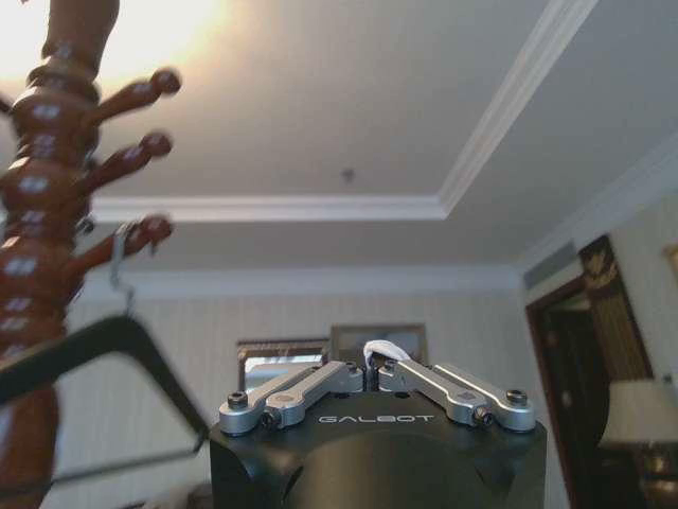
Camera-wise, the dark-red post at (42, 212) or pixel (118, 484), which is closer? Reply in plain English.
Between the dark-red post at (42, 212) and pixel (118, 484), the lens is nearest to the dark-red post at (42, 212).
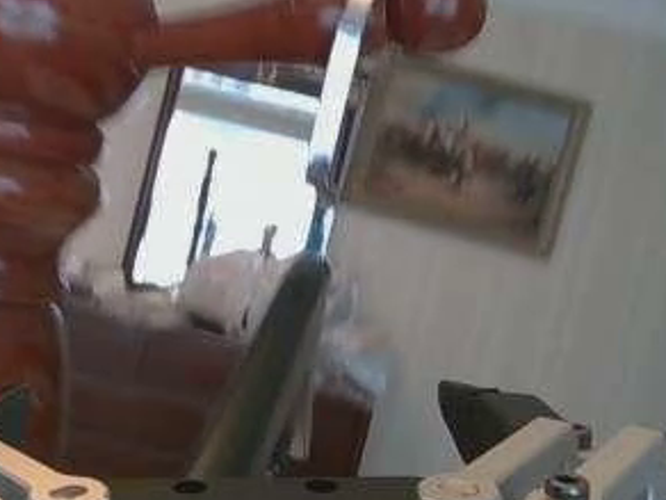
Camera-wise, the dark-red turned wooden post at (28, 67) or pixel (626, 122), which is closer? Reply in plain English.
Between the dark-red turned wooden post at (28, 67) and pixel (626, 122), the lens is nearest to the dark-red turned wooden post at (28, 67).
